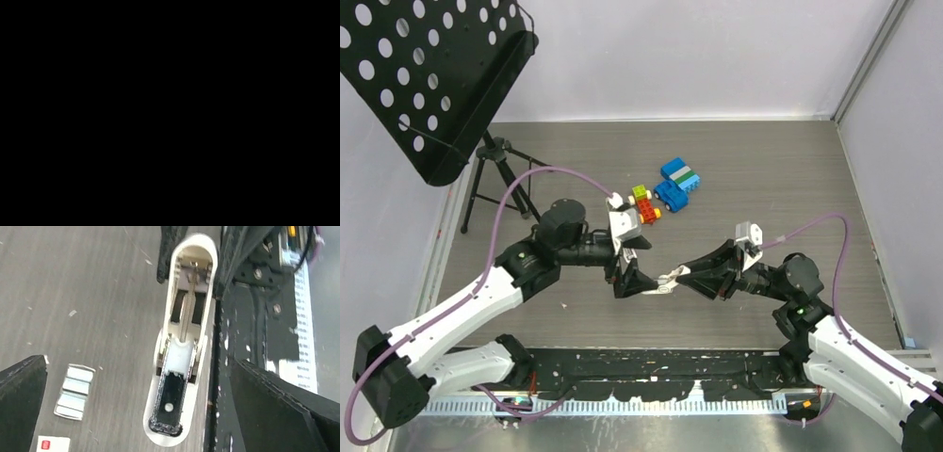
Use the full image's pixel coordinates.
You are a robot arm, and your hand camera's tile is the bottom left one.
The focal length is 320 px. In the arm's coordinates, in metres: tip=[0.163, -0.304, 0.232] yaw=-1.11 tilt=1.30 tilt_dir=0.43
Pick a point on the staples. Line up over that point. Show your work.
Staples: pixel (75, 391)
Spot straight below the gripper: (116, 423)
Gap right in the picture ≈ -0.045 m
Gap up in the picture ≈ 0.030 m
Picture right, in the arm's axes = (cos(yaw), sin(yaw)) = (cos(-1.11), sin(-1.11)) = (0.445, -0.896)
Picture up, in the arm's axes = (-sin(yaw), cos(yaw)) = (0.896, 0.445)
Move = gap right × picture right + gap up × picture up = -0.045 × (0.445, -0.896) + 0.030 × (0.896, 0.445) = (0.007, 0.054) m
Target = tip + move = (0.163, -0.304) + (0.007, 0.054) = (0.170, -0.250) m
Length of the move = √(0.007² + 0.054²) = 0.054 m
Lined up before the move (within 0.02 m)? 0.054 ≥ 0.02, so no
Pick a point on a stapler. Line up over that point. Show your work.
Stapler: pixel (178, 340)
Spot straight below the gripper: (116, 423)
Gap right in the picture ≈ 0.024 m
Gap up in the picture ≈ 0.017 m
Picture right, in the arm's axes = (cos(yaw), sin(yaw)) = (cos(-1.11), sin(-1.11)) = (0.445, -0.896)
Picture up, in the arm's axes = (-sin(yaw), cos(yaw)) = (0.896, 0.445)
Move = gap right × picture right + gap up × picture up = 0.024 × (0.445, -0.896) + 0.017 × (0.896, 0.445) = (0.026, -0.014) m
Target = tip + move = (0.163, -0.304) + (0.026, -0.014) = (0.189, -0.318) m
Length of the move = √(0.026² + (-0.014)²) = 0.030 m
Lined up before the move (within 0.02 m)? 0.030 ≥ 0.02, so no
